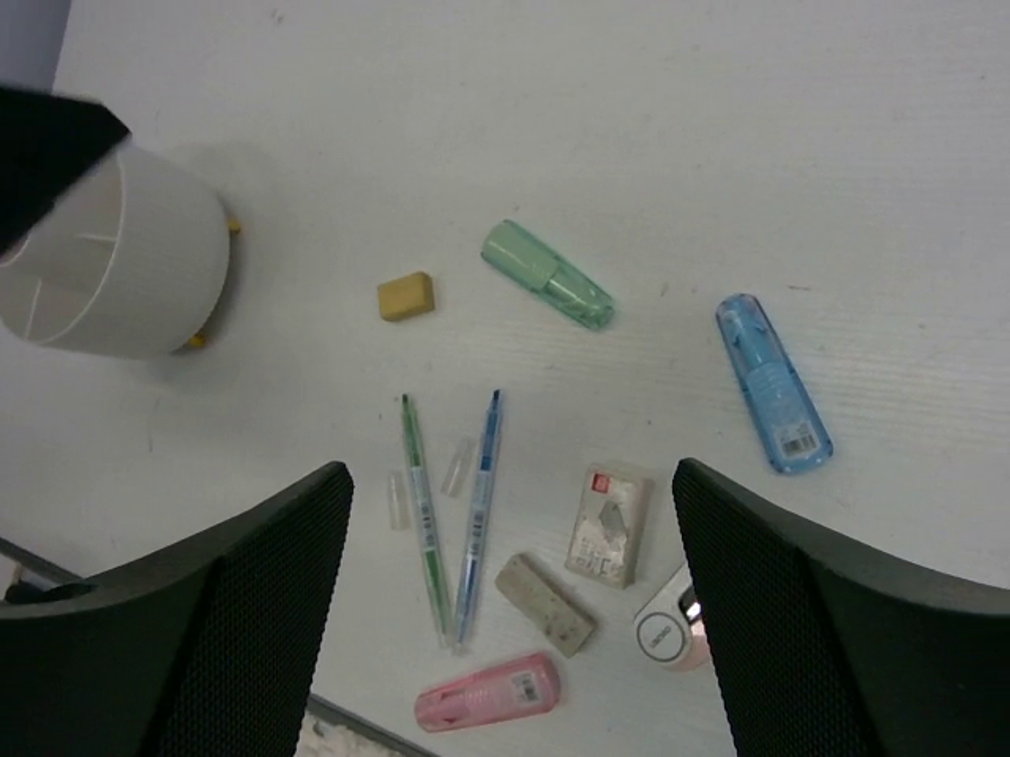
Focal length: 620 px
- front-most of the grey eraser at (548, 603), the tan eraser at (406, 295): The grey eraser
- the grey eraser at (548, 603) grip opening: 22 mm
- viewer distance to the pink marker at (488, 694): 315 mm
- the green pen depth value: 353 mm
